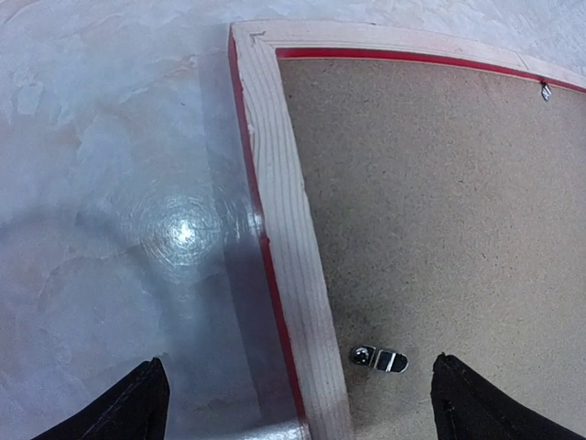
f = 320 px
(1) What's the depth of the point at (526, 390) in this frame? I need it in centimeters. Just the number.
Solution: 12.8
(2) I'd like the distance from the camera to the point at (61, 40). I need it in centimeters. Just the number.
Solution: 10.7
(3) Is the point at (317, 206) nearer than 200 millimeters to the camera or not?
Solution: yes
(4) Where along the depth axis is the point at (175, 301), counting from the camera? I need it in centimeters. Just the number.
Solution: 10.7
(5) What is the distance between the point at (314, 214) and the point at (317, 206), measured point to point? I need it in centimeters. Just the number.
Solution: 0.3
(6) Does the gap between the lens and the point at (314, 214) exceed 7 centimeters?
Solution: yes
